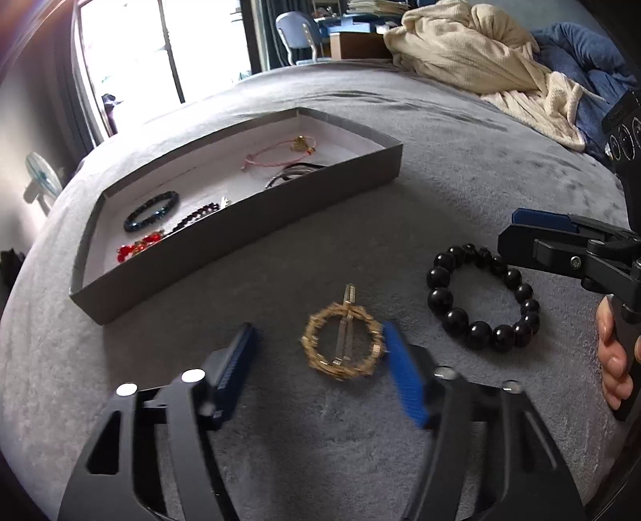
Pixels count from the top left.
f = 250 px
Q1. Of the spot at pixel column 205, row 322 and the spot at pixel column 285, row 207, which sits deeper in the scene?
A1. As for the spot at pixel column 205, row 322 and the spot at pixel column 285, row 207, the farther away is the spot at pixel column 285, row 207.

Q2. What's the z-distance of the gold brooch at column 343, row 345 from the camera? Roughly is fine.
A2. The range from the camera to the gold brooch at column 343, row 345 is 12 cm.

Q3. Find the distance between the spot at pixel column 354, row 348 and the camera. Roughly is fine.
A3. From the look of it, the spot at pixel column 354, row 348 is 11 cm from the camera.

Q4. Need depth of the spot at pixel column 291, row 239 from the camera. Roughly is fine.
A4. The range from the camera to the spot at pixel column 291, row 239 is 17 cm.

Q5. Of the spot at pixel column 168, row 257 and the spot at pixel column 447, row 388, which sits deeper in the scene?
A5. Of the spot at pixel column 168, row 257 and the spot at pixel column 447, row 388, the one sitting further away is the spot at pixel column 168, row 257.

